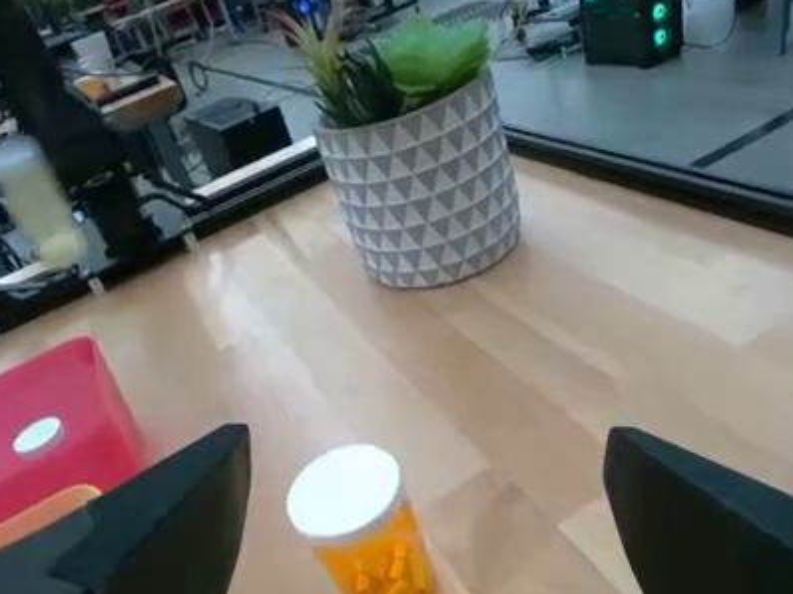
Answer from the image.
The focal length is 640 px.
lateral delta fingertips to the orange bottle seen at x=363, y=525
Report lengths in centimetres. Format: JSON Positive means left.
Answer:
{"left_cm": 1.3}
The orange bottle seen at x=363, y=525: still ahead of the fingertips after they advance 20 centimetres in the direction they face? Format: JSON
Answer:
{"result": false}
